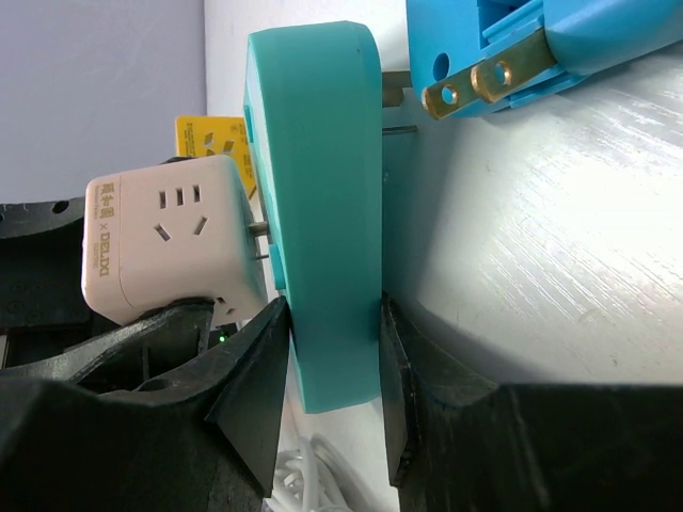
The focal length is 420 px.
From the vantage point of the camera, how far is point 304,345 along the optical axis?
13.8 cm

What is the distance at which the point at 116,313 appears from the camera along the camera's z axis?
0.150 meters

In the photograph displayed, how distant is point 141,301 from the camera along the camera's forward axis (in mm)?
148

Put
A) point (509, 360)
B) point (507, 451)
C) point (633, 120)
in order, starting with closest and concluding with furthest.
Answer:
point (507, 451)
point (633, 120)
point (509, 360)

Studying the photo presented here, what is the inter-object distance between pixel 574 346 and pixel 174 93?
66.3 cm

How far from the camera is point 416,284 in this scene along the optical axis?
0.138 meters

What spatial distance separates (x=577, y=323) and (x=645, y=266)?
0.018m

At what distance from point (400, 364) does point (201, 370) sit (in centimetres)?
4.0

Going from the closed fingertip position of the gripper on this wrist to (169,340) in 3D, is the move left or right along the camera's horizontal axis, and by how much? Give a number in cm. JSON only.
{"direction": "left", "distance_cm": 6.2}

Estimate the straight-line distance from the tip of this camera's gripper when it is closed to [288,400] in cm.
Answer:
19.8

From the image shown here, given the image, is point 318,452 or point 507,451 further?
point 318,452

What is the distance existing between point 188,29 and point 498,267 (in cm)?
62.4

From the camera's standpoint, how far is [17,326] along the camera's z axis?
19.7 centimetres

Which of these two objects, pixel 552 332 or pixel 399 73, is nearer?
pixel 552 332

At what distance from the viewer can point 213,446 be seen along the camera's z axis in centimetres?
6.6

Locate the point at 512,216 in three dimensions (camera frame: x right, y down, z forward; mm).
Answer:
(38, -9, 97)

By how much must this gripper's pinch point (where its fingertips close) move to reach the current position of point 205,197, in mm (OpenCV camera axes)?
(-49, -39, 7)

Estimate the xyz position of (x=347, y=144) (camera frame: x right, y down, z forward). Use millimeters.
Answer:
(-1, -28, 108)

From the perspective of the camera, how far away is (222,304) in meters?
0.162

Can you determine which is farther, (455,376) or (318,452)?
(318,452)

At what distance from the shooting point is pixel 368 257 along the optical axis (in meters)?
0.126

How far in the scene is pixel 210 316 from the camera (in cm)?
15.3

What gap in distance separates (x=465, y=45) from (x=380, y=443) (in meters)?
0.153

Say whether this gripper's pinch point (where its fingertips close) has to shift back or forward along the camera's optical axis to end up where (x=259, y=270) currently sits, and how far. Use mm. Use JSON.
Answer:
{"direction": "forward", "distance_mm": 24}

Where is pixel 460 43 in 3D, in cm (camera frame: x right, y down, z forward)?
(2.2, -4.3, 8.4)

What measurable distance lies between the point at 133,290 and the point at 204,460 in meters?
0.099

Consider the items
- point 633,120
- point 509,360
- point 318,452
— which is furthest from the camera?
point 318,452
